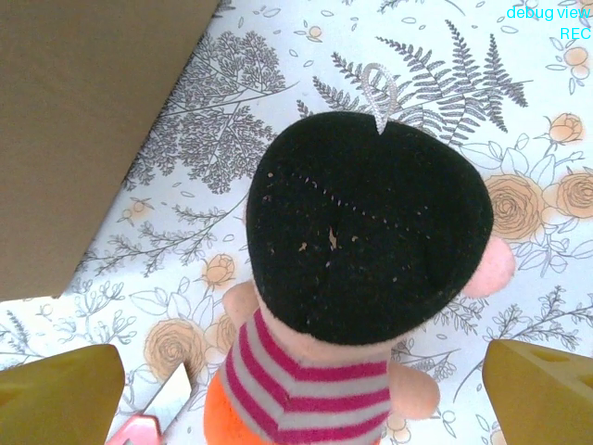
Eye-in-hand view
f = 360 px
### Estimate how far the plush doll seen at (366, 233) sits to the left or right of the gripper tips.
right by 0.022 m

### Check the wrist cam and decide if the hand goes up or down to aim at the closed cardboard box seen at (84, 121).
up

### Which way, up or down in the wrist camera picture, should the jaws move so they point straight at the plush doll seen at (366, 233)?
up

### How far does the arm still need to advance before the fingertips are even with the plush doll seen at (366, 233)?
approximately 0.040 m

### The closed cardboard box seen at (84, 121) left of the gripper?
yes

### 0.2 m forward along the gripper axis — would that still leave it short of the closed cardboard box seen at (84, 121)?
no

